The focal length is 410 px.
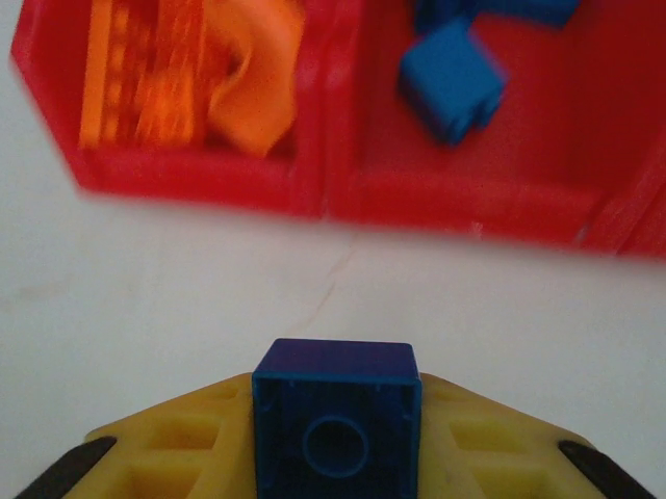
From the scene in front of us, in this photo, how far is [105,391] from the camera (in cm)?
20.9

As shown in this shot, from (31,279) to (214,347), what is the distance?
11.3cm

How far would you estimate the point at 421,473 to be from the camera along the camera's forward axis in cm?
7.4

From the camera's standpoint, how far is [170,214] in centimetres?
22.0

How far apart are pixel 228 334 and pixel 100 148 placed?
10.4 centimetres

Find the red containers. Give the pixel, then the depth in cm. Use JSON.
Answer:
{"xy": [209, 182], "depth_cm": 17.8}

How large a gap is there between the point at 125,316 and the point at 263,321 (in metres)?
0.075

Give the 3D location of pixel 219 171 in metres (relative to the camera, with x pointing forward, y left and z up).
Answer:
(0.174, 0.048, 0.033)

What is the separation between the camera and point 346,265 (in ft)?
0.670

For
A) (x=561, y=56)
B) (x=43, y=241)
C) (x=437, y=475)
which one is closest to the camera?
(x=437, y=475)

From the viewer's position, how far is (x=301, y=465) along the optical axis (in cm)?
8.3

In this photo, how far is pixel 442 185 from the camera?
0.160 m

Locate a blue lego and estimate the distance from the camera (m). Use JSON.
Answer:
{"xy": [335, 438], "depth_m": 0.083}

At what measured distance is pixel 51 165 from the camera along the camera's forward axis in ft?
0.765

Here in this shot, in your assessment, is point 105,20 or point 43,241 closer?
point 105,20

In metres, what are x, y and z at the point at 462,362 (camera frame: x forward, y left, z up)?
(0.191, -0.062, -0.053)

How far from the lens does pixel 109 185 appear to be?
18.9 cm

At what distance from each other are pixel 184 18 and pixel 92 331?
0.166 metres

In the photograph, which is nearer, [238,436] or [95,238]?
[238,436]
